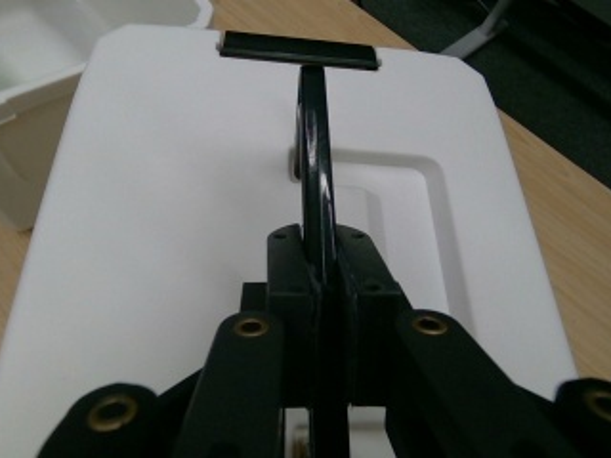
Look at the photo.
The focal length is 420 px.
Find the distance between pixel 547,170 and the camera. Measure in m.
0.422 metres

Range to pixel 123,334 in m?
0.141 metres

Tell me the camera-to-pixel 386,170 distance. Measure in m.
0.199 metres

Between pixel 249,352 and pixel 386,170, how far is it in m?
0.151 metres

